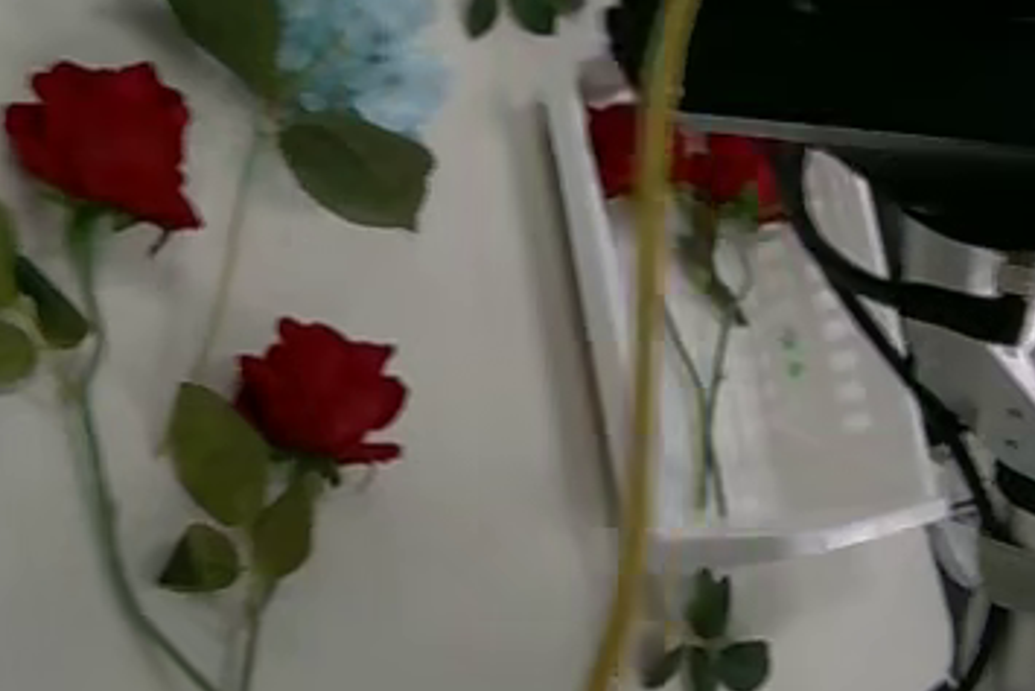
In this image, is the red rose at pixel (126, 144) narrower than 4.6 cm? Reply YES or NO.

NO

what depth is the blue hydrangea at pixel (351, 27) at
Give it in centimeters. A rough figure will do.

60 cm

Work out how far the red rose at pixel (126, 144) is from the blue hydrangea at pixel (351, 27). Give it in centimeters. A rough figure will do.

16 cm

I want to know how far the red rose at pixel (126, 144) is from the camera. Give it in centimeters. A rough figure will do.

50 cm

